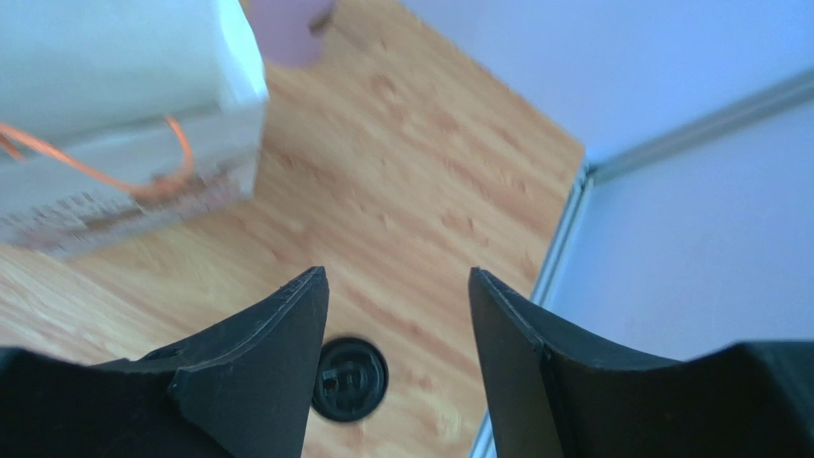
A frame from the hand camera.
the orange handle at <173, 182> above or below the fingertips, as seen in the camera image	Above
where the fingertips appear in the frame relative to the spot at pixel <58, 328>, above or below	Above
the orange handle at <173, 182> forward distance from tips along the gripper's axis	16.5 cm
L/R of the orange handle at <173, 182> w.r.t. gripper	Left
